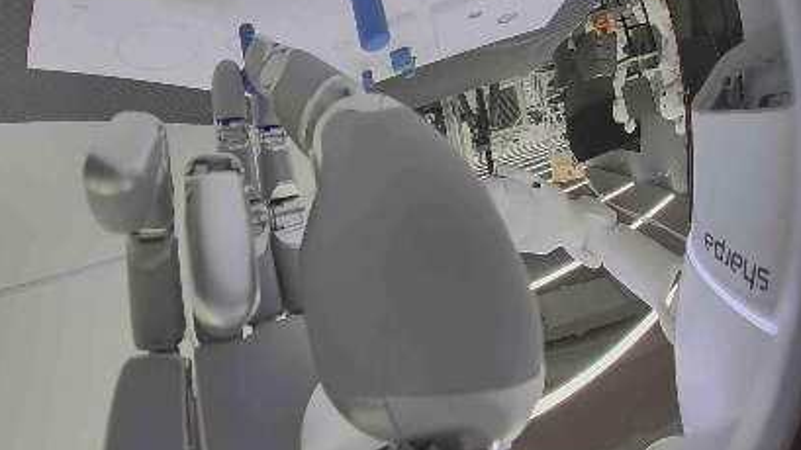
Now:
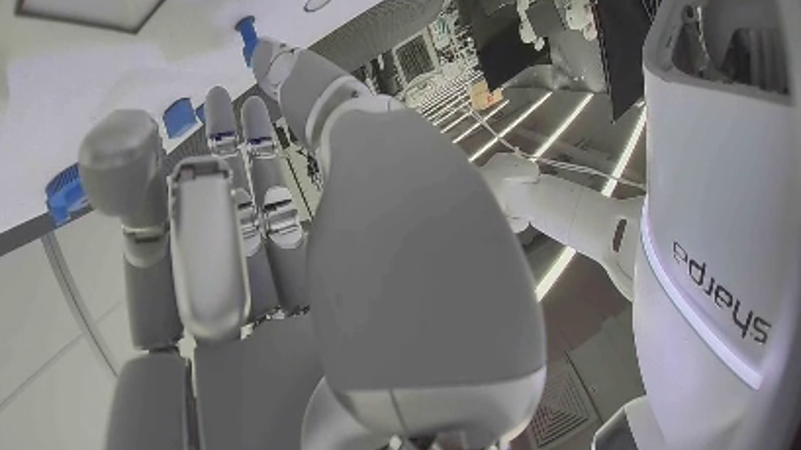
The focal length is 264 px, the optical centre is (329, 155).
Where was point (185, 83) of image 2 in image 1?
[418, 35]
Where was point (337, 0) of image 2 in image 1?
[509, 22]
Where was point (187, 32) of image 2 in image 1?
[453, 2]
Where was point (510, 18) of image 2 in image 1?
[605, 91]
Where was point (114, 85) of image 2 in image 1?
[401, 11]
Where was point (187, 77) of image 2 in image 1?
[423, 31]
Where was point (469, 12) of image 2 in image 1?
[565, 75]
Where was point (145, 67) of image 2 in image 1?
[420, 11]
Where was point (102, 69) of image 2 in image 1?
out of view
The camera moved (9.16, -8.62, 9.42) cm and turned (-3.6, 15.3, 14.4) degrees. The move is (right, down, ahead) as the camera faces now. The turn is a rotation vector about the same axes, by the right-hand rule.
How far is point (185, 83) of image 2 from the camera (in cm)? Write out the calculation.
Same point in image 1: (418, 35)
Lens distortion: too large to triangulate
Depth by eye ≈ 16.1 cm
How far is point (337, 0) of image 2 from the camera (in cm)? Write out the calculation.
Same point in image 1: (509, 22)
Lens distortion: too large to triangulate
Depth by eye ≈ 18.6 cm
